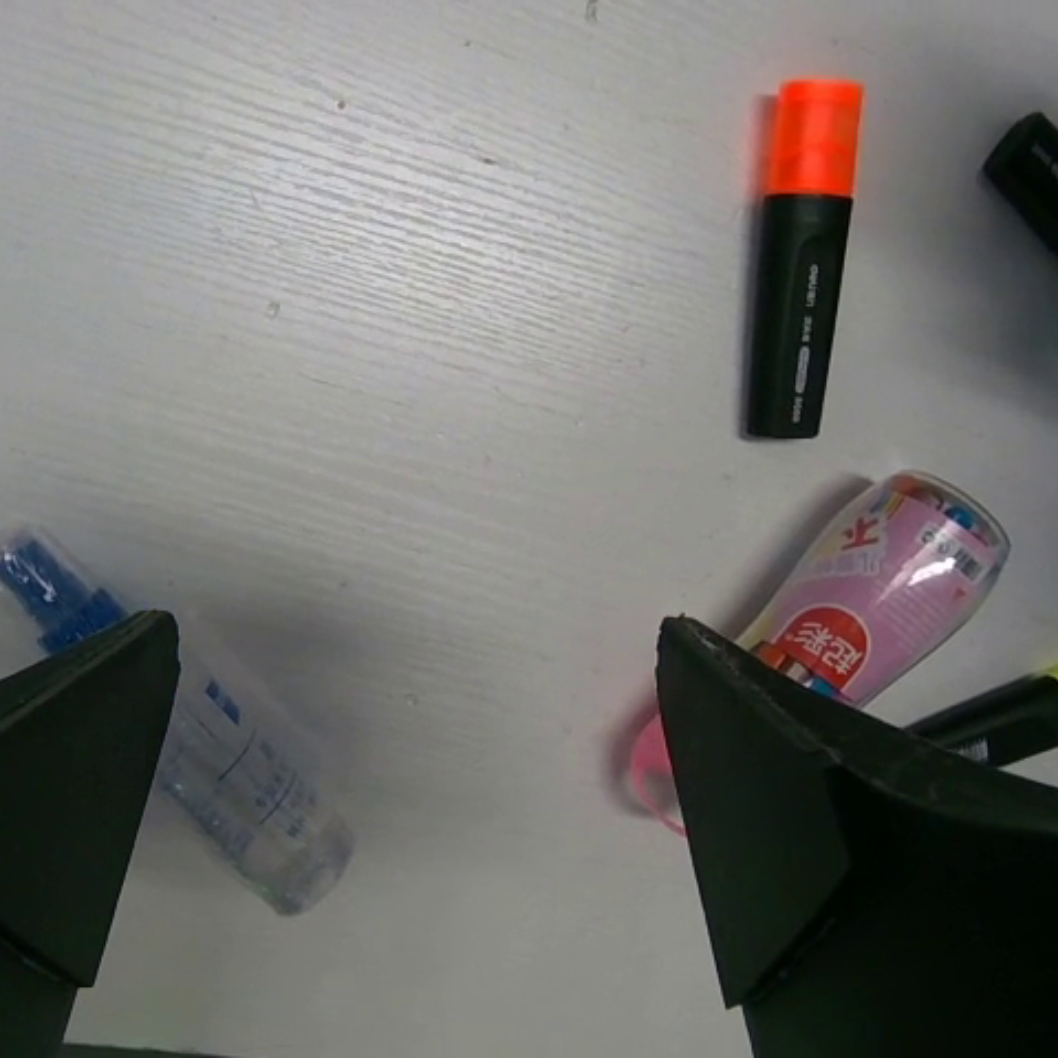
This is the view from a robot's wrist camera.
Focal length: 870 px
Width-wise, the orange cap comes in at 2.4 cm.
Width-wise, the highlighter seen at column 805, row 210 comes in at 2.5 cm.
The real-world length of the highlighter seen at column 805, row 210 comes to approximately 10.4 cm.
